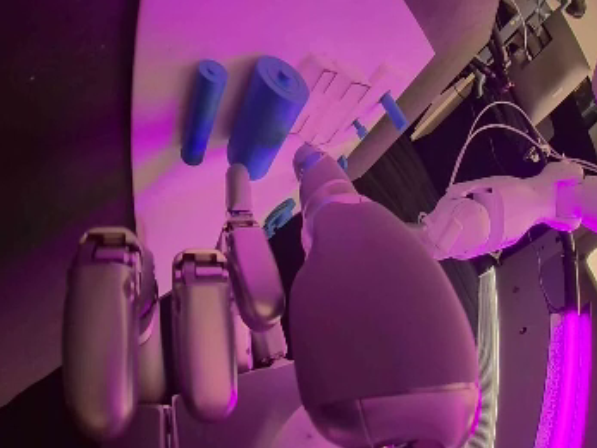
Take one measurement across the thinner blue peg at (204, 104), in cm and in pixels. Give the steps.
Real size ≈ 4.7 cm
Edge pixels: (192, 164), (214, 61)
Size in pixels = √((214 − 192)² + (164 − 61)²) = 105 px
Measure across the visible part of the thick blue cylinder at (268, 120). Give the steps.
Real size ≈ 3.1 cm
Edge pixels: (240, 104), (289, 132)
Size in pixels = √((289 − 240)² + (132 − 104)²) = 56 px
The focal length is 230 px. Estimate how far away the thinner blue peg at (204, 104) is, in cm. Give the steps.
Depth = focal length × real size / size in pixels = 230 × 4.7 / 105 = 10.3 cm
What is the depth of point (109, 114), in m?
0.08
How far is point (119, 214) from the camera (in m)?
0.13
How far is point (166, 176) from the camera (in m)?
0.14
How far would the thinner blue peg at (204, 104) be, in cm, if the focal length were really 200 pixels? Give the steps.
Depth = focal length × real size / size in pixels = 200 × 4.7 / 105 = 9.0 cm
